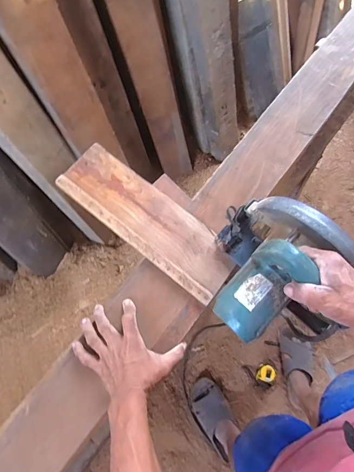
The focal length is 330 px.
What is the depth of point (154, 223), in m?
0.636
